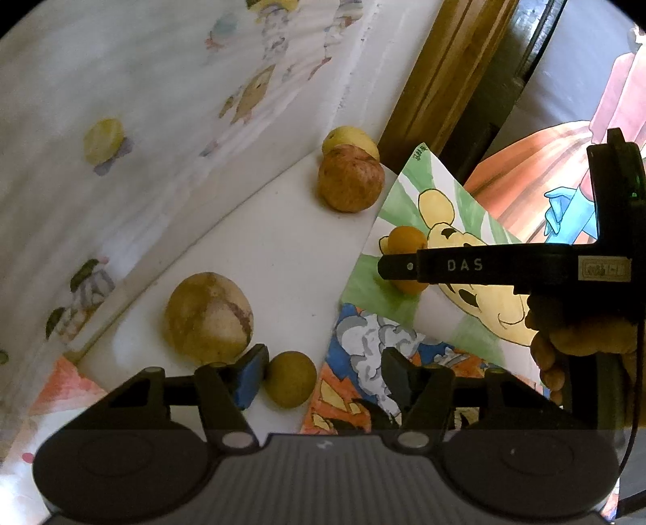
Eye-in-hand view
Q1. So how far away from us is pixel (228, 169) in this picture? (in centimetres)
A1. 18.9 cm

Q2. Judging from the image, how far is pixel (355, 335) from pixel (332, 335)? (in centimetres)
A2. 1.6 cm

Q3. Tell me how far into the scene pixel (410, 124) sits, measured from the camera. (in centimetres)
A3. 31.9 cm

